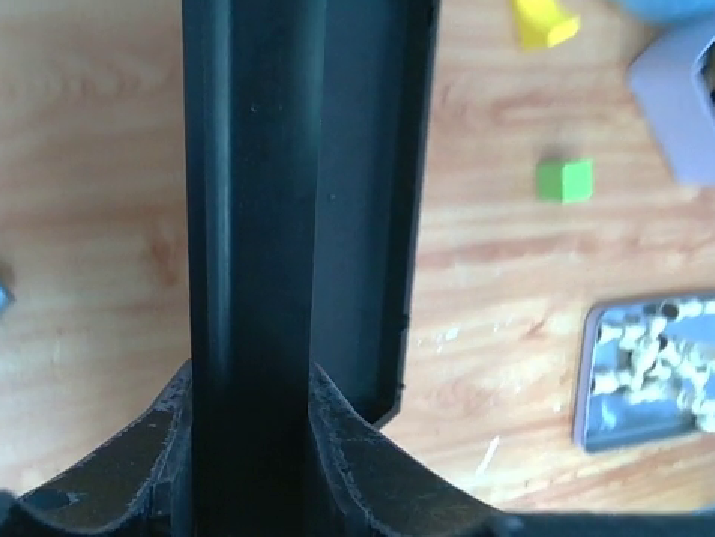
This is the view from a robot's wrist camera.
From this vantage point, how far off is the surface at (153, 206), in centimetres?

34.7 centimetres

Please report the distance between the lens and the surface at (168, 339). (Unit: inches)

14.3 inches

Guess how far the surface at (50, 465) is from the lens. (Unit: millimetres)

339 millimetres

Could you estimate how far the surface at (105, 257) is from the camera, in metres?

0.338 metres

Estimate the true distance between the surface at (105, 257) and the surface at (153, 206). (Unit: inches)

1.5 inches

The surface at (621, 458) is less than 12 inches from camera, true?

No

